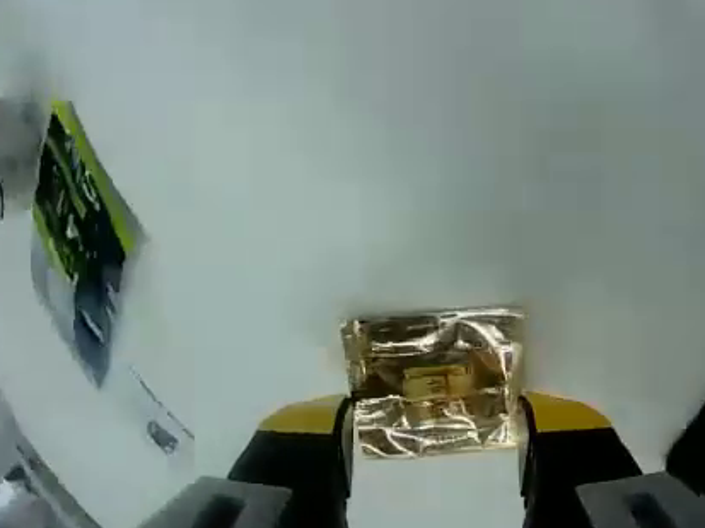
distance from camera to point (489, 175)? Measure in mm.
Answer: ~98 mm
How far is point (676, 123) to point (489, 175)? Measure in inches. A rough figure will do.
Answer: ~3 in
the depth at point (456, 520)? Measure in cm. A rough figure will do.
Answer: ~14 cm
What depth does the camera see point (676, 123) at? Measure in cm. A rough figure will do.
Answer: ~7 cm
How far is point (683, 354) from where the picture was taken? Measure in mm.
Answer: ~91 mm
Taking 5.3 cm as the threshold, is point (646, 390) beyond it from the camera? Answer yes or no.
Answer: Yes
